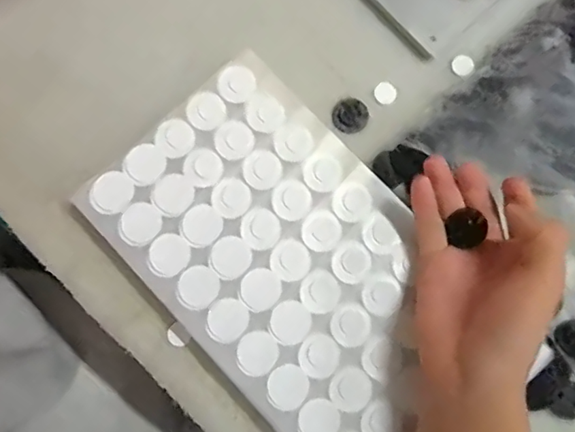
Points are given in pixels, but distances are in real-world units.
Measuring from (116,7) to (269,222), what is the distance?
21.3cm

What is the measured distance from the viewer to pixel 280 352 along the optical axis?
0.346 m

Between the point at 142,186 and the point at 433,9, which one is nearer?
the point at 142,186

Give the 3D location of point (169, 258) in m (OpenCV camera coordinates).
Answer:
(-0.079, 0.028, 0.353)

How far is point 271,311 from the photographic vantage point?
34.9 centimetres

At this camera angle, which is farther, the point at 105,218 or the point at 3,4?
the point at 3,4

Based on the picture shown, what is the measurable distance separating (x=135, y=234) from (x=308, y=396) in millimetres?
157

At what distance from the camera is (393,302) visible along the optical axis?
34.8 centimetres

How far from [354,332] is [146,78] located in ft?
0.793

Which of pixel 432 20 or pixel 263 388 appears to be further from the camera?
pixel 432 20

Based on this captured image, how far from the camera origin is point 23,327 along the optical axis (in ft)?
1.487

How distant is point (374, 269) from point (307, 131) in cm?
10.5

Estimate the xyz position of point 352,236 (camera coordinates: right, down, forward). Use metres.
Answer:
(0.044, 0.014, 0.358)

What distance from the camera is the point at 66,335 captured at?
0.516 meters

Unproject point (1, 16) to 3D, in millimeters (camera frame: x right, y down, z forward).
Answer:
(-223, -155, 412)

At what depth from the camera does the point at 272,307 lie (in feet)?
1.147

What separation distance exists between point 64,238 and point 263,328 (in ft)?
0.510

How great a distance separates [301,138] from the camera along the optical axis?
36.9cm

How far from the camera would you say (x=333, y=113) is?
39.1cm

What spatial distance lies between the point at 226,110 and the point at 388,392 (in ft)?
0.713

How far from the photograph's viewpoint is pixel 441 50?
0.402 meters
